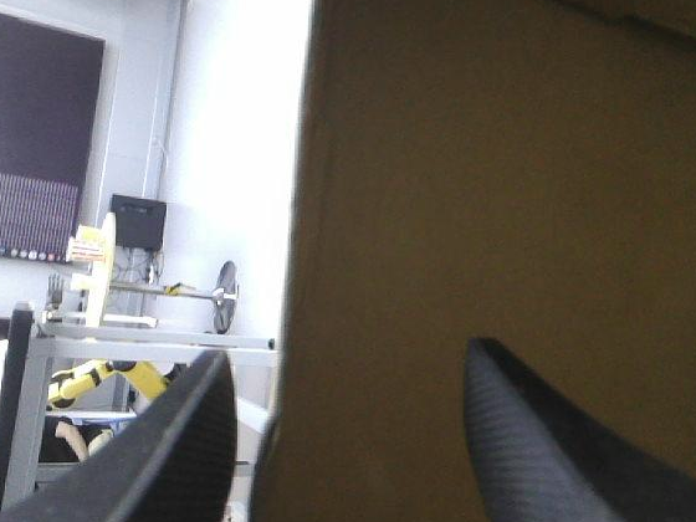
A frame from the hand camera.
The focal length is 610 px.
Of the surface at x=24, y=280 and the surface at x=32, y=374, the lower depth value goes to the surface at x=32, y=374.
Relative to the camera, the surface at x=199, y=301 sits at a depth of 444 cm.
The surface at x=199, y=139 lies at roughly 506 cm from the camera.
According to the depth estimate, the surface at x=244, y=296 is 370 cm from the camera.
